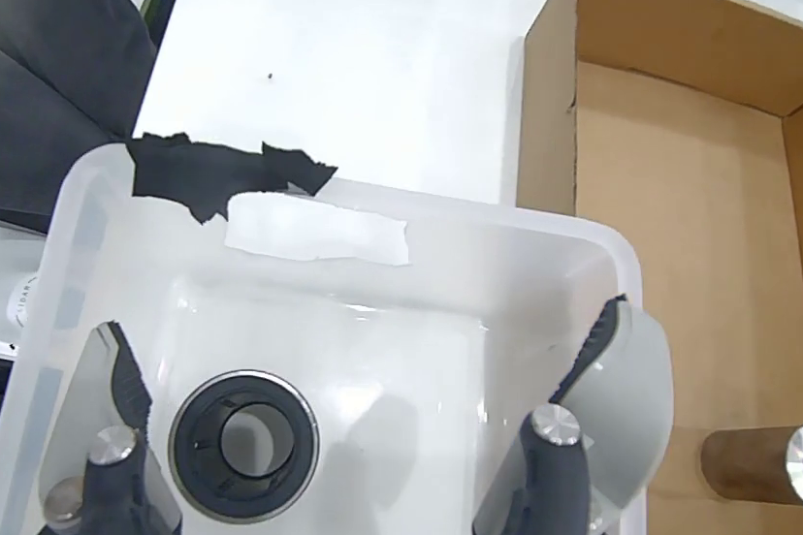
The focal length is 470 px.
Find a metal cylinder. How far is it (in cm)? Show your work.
Position in the image: (777, 468)
Opposite edges: (772, 427), (777, 503)
Span in pixels = √((777 - 772)² + (503 - 427)²) = 76 px
True span ≈ 3.6 cm
Distance = focal length · true span / span in pixels = 470 · 3.6 / 76 = 22.3 cm
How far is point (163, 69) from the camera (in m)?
0.273
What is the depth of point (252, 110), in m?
0.273
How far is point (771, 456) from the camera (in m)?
0.207
